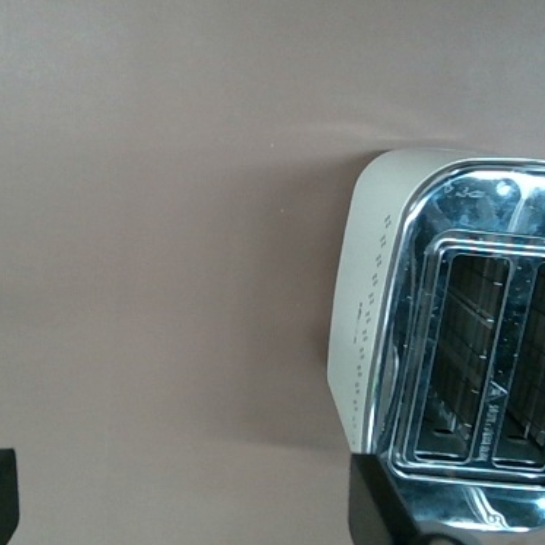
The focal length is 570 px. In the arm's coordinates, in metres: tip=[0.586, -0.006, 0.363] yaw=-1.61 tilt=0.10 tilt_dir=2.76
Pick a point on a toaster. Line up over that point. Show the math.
Toaster: pixel (493, 271)
Going straight down, the gripper lands at: (223, 241)
Error right in the image ~ 0.174 m
Error up in the image ~ 0.011 m (measured in the arm's xy plane; from this camera angle, the point appears below the landing spot)
Image right, in the arm's axes = (cos(yaw), sin(yaw)) = (cos(-1.61), sin(-1.61)) = (-0.039, -0.999)
Image up, in the arm's axes = (-sin(yaw), cos(yaw)) = (0.999, -0.039)
Move = error right * image right + error up * image up = 0.174 * (-0.039, -0.999) + 0.011 * (0.999, -0.039) = (0.004, -0.174) m
Target = tip + move = (0.586, -0.006) + (0.004, -0.174) = (0.590, -0.180) m
Length of the move = sqrt(0.004**2 + (-0.174)**2) = 0.174 m
Lined up to begin with (within 0.02 m)? 0.174 >= 0.02, so no
